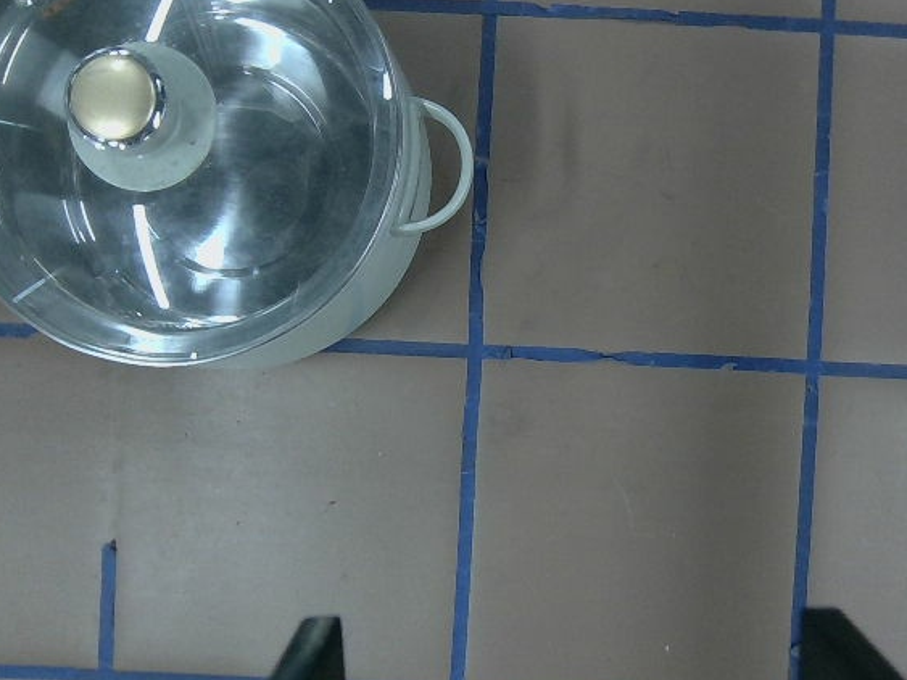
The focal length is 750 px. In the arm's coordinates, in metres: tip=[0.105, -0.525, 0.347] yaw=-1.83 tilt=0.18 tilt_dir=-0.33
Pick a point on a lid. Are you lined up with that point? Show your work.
Lid: at (197, 124)
Where the gripper would land: (524, 476)
Gap right in the image: about -0.152 m
Gap up in the image: about 0.179 m
Image right, in the arm's axes = (cos(yaw), sin(yaw)) = (cos(-1.83), sin(-1.83)) = (-0.256, -0.967)
Image up, in the arm's axes = (-sin(yaw), cos(yaw)) = (0.967, -0.256)
Move = gap right * image right + gap up * image up = -0.152 * (-0.256, -0.967) + 0.179 * (0.967, -0.256) = (0.212, 0.101) m
New position = tip + move = (0.105, -0.525) + (0.212, 0.101) = (0.317, -0.424) m
Length of the move = sqrt(0.212^2 + 0.101^2) = 0.235 m
Lined up (within 0.02 m)? 0.235 >= 0.02, so no
